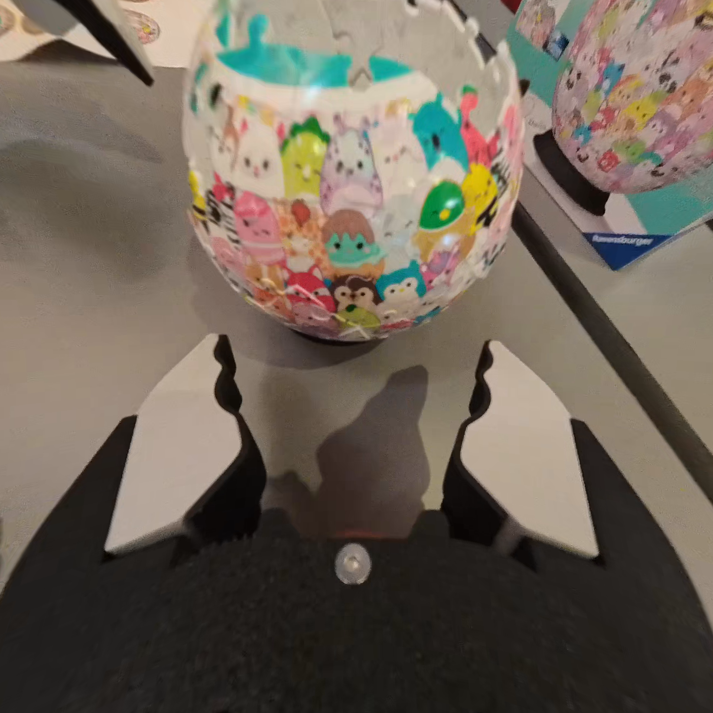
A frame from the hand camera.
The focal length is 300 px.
(1) Of the two, pixel (90, 386) and the puzzle box near (617, 135), which is closest to the camera? Answer in JSON.
Solution: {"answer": "pixel (90, 386)"}
(2) Of the two, pixel (82, 327) and pixel (285, 310), which is closest to the camera? Answer in JSON.
Solution: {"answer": "pixel (285, 310)"}
(3) Of the two, pixel (112, 218) and pixel (543, 186), which is closest to the camera? Answer in JSON.
Solution: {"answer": "pixel (112, 218)"}
(4) Of the two, pixel (700, 416) and pixel (416, 439), which is closest to the camera? Answer in JSON.
Solution: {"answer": "pixel (416, 439)"}
(5) Calculate the distance from pixel (700, 416) to pixel (112, 218). Give it in m. Answer in JSON.
Solution: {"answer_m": 0.392}
(6) How far is the puzzle box near (617, 135) located from pixel (90, 386)? Give it in m. Answer in JSON.
Solution: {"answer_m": 0.344}
(7) how far pixel (416, 439) from pixel (285, 310)
Give it in m. Answer in JSON.
Solution: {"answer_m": 0.104}
